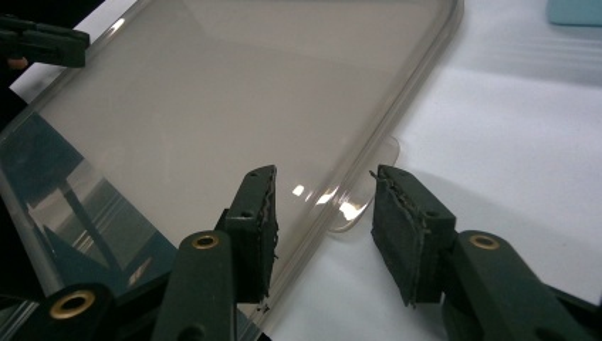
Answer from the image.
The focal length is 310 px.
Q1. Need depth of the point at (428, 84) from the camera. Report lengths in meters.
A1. The depth is 0.132 m.

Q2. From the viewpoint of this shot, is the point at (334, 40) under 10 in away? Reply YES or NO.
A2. YES

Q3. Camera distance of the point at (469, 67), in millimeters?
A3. 128 mm or so.

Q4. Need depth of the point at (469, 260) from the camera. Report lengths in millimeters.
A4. The point at (469, 260) sits about 61 mm away.

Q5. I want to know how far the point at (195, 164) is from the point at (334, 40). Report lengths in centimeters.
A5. Roughly 10.1 cm.

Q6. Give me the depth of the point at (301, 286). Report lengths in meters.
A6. I'd say 0.107 m.

